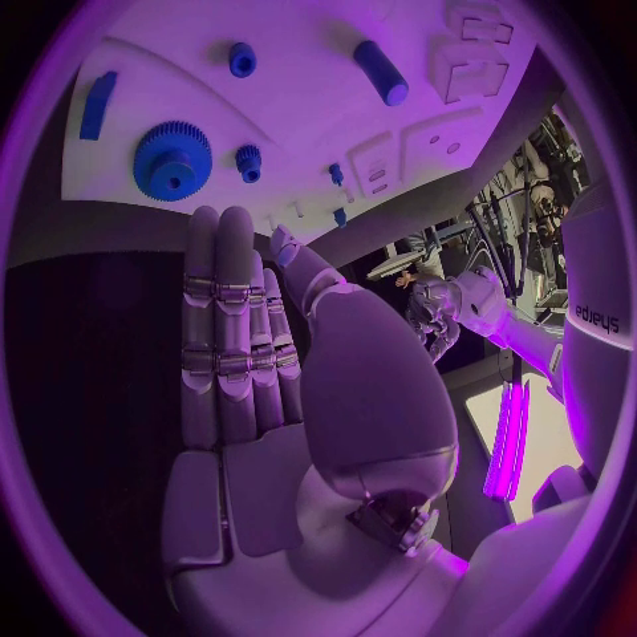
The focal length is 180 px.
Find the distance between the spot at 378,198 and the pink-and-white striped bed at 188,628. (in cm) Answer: I can't see the pink-and-white striped bed here.
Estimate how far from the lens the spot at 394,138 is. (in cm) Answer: 15.0 cm
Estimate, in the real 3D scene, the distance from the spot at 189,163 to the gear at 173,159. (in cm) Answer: 1.2 cm
